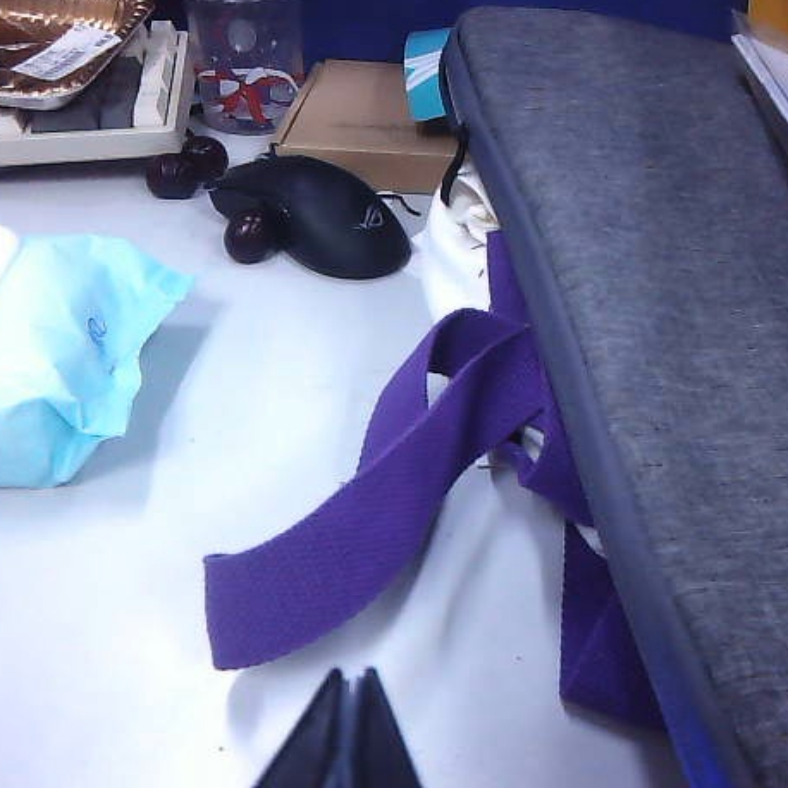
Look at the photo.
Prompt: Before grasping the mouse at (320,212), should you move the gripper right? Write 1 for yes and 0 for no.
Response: 0

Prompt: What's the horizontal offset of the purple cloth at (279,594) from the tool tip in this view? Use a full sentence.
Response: Measured sideways from the fingers, the position of the purple cloth at (279,594) is 3.0 centimeters left.

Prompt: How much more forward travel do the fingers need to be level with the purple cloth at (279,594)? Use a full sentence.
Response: Looking down the gripper's axis, the fingertips are behind the purple cloth at (279,594) by 8.0 centimeters.

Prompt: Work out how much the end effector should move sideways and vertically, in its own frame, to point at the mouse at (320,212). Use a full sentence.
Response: The in-plane displacement from the gripper axis to the mouse at (320,212) amounts to 5.2 centimeters left and 5.9 centimeters down.

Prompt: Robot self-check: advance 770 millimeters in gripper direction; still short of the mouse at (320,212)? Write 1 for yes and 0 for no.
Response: 0

